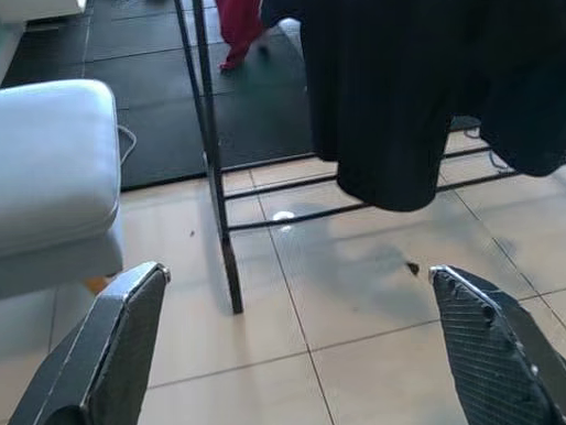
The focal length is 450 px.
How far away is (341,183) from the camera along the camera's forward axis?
36.80 inches

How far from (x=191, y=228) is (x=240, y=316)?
29.9cm

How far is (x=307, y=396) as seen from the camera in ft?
2.706

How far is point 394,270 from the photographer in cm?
103.7

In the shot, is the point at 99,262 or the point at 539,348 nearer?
the point at 539,348

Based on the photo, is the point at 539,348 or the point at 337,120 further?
the point at 337,120

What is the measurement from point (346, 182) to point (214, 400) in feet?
1.619

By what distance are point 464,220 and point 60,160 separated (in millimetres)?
959

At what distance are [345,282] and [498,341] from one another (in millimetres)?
943

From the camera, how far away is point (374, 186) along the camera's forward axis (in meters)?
0.883

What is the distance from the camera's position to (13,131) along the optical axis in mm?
853

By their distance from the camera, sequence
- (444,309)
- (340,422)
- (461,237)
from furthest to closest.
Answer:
1. (461,237)
2. (340,422)
3. (444,309)

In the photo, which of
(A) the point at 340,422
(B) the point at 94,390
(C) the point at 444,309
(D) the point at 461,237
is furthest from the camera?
(D) the point at 461,237

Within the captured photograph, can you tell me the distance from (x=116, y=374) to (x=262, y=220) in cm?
107.1

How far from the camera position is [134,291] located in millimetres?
91

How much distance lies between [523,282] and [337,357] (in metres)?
0.478

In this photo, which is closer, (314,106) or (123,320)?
(123,320)

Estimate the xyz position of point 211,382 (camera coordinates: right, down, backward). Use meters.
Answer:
(-0.135, 0.323, -0.843)

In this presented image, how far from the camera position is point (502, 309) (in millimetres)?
84

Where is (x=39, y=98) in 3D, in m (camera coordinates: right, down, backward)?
(-0.521, -0.244, -0.945)

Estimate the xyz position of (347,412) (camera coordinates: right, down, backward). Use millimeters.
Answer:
(117, 365, -814)

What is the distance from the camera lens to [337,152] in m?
0.924

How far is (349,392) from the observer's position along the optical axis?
839 mm
